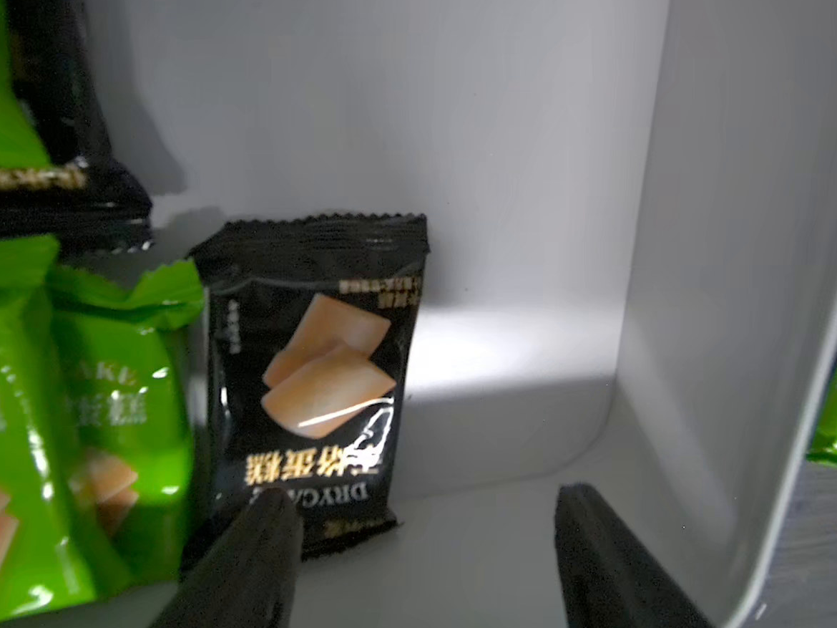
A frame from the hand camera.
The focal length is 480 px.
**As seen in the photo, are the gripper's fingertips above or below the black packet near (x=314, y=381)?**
below

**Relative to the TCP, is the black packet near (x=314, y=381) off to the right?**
no

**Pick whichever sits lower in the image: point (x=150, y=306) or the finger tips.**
the finger tips

